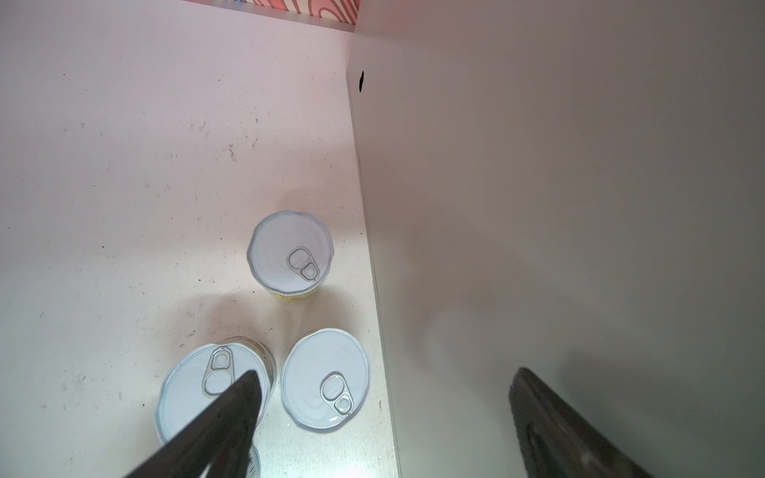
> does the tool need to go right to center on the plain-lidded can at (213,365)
no
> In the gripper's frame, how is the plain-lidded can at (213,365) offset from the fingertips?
left by 12.9 cm / down by 8.8 cm / forward by 8.1 cm
